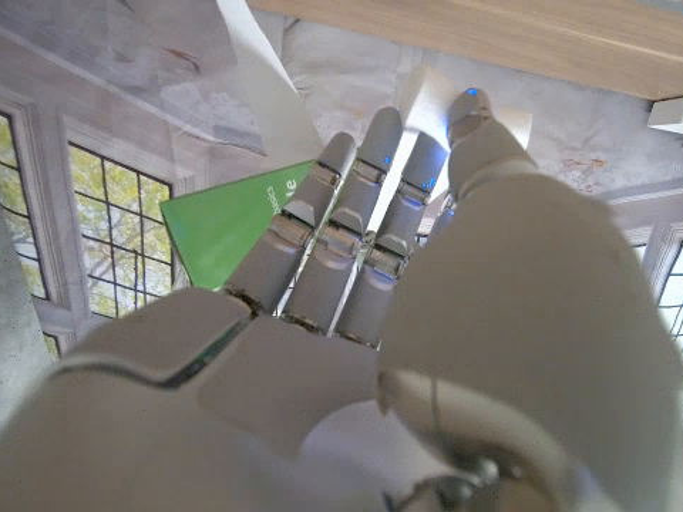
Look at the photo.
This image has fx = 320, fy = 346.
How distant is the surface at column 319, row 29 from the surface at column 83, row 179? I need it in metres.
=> 0.466
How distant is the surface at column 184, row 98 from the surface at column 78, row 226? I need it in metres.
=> 0.293
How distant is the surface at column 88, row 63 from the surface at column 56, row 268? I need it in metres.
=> 0.347
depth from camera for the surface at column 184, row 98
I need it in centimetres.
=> 54.8
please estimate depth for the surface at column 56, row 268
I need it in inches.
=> 25.3
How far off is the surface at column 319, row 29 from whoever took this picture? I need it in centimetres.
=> 54.2
